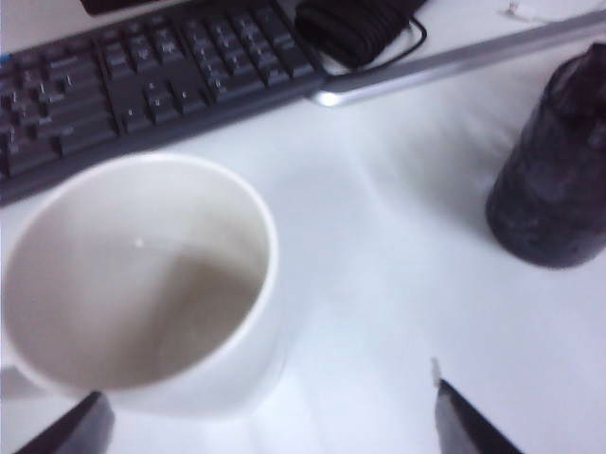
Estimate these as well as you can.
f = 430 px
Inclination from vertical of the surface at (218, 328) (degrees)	74°
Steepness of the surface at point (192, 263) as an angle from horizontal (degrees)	85°
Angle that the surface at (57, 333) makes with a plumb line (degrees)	6°
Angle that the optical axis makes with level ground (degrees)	60°
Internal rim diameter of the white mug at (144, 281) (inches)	3.1 inches
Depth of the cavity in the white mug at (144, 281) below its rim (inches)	4.5 inches
